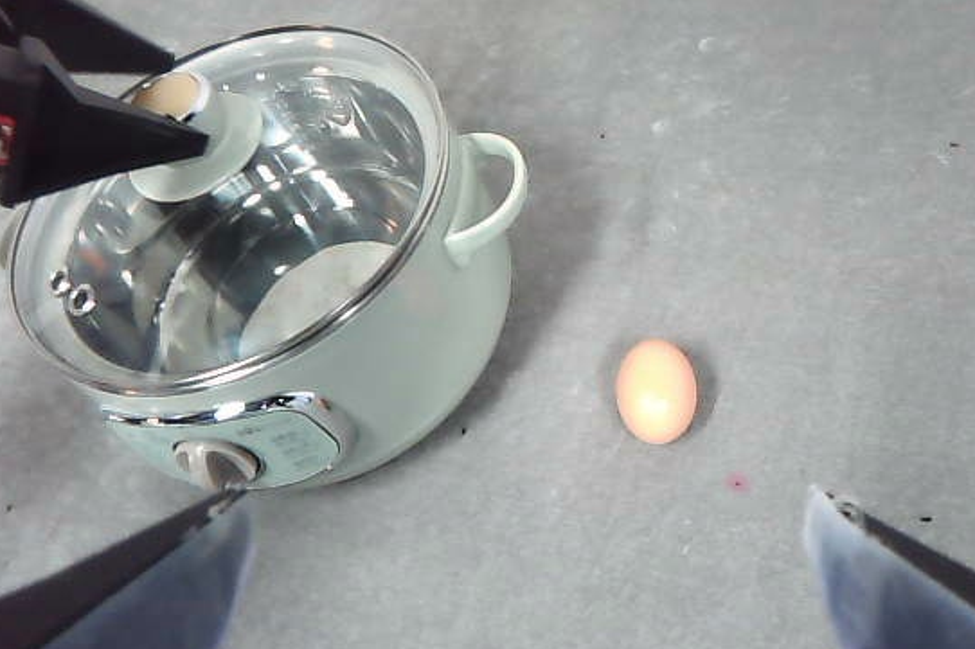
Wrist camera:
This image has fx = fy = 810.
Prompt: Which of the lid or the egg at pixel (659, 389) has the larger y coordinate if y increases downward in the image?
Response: the egg

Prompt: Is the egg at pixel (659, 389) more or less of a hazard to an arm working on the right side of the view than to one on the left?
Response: more

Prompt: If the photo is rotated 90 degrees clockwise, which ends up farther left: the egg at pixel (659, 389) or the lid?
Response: the egg

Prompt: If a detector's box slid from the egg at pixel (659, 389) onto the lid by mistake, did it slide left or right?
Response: left

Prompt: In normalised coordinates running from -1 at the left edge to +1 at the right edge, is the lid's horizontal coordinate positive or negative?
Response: negative

